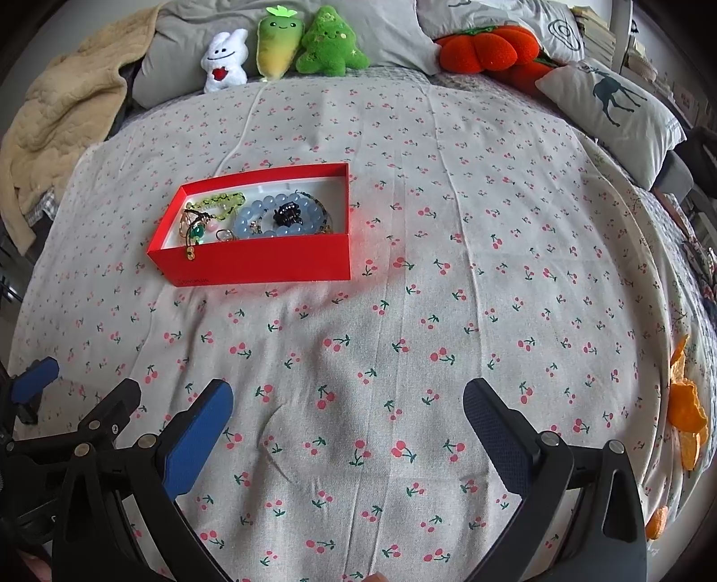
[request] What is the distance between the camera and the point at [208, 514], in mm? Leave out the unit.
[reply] 131
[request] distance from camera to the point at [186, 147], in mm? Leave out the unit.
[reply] 360
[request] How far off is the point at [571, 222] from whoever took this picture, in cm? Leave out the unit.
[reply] 25.6
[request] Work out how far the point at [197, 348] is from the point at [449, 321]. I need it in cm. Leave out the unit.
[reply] 21.1
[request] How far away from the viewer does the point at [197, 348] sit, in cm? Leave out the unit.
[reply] 20.7
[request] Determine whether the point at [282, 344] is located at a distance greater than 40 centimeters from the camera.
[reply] No.
